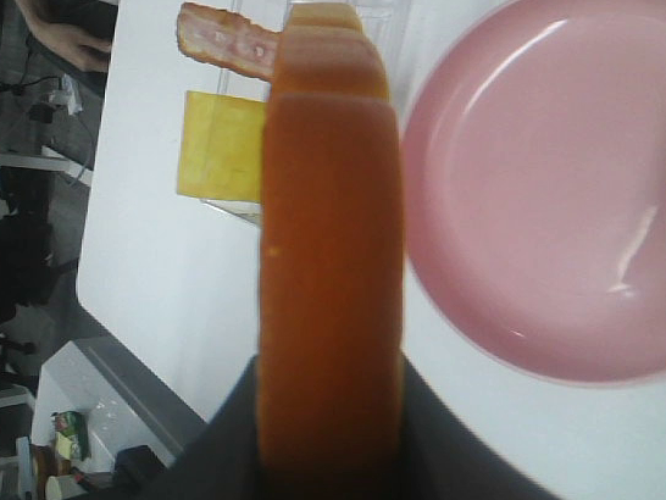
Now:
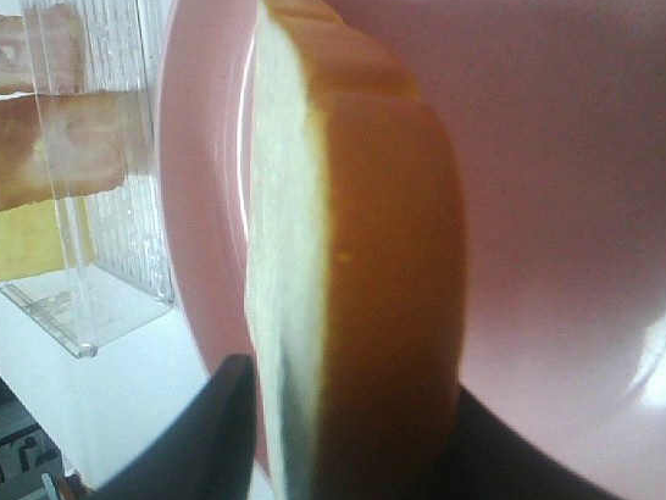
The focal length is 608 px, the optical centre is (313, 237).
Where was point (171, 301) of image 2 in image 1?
hidden
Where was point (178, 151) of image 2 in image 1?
[416, 123]
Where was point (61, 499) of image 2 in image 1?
[34, 468]
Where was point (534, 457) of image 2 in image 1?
on the gripper
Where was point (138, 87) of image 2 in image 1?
hidden
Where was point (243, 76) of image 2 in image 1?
[469, 90]
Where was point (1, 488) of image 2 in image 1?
out of view
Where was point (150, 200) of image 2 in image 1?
hidden
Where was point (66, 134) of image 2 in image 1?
hidden
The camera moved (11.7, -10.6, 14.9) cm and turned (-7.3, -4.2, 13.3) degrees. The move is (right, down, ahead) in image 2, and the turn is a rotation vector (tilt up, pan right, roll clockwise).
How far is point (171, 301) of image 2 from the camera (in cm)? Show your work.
In image 1: hidden, so can't triangulate
Estimated depth ≈ 30.5 cm
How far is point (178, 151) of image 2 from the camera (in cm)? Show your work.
In image 1: (416, 123)
Lens distortion: small
Corrected for the turn = (416, 123) rotated by (7.3, 4.2, -13.3) degrees = (427, 11)
Disparity in x = 427 − 178 = 249 px
Pixels from centre = 427 − 313 = 114 px
Depth = (focal length × move right − pixels from centre × move ahead) / disparity = (608 × 11.7 − 114 × 14.9) / 249 = (7113.6 − 1698.6) / 249 = 5415 / 249 = 21.7 cm
